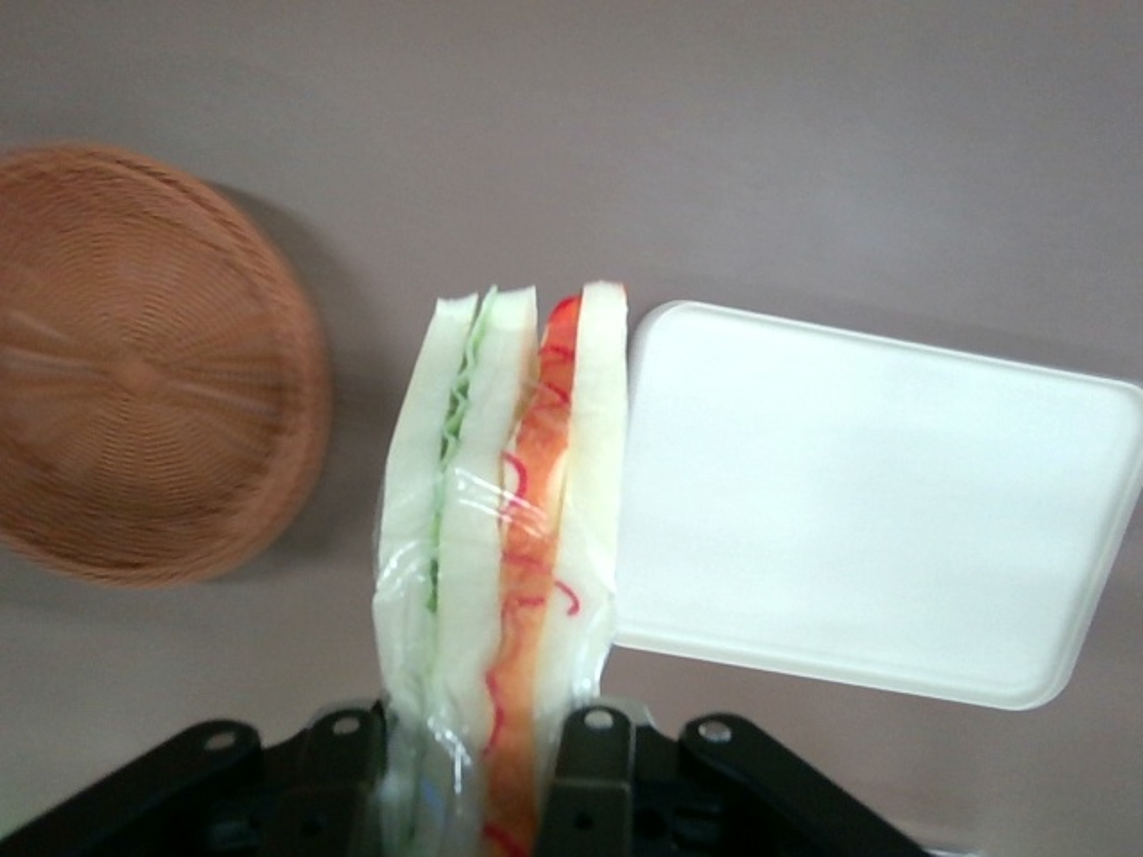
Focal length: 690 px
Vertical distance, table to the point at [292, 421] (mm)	27
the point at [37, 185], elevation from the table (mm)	46
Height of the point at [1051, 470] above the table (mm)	0
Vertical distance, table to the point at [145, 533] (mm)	27
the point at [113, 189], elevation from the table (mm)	39
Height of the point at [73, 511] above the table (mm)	23
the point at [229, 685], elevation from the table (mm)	0
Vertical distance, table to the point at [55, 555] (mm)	51
